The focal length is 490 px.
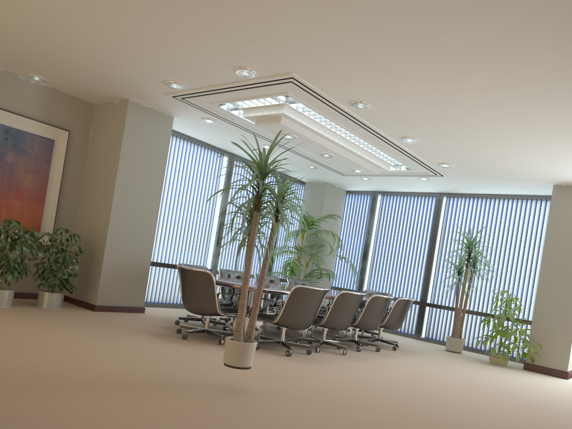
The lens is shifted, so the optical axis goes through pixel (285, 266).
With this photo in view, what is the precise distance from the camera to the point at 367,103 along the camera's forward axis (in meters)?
5.66

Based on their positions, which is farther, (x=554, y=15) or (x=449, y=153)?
(x=449, y=153)

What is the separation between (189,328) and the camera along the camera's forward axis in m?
6.16

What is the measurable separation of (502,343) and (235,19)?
22.5 feet

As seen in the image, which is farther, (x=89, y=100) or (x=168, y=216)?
(x=168, y=216)

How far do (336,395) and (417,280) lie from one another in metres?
6.54

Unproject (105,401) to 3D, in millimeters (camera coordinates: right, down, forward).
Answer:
(-1151, 856, 3137)

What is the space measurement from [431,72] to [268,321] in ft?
10.5

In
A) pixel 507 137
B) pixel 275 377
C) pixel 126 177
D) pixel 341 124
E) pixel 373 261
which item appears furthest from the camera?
pixel 373 261

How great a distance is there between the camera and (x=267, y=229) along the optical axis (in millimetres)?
10672

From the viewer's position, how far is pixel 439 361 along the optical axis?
24.4 feet

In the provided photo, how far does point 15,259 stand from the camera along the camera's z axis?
5973 mm

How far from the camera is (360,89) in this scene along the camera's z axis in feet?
17.3

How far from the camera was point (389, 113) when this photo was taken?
5.88 m

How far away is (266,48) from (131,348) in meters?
3.17

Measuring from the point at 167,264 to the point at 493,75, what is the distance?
236 inches

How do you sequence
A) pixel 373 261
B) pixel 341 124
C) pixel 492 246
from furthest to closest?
pixel 373 261, pixel 492 246, pixel 341 124

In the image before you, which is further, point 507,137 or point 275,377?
point 507,137

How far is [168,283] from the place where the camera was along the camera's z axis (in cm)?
886

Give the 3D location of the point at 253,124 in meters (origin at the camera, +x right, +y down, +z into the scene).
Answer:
(-0.48, -2.09, 7.25)

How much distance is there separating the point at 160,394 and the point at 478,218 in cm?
801

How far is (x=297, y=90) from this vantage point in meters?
5.62

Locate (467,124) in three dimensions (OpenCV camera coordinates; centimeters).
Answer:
(215, -169, 584)
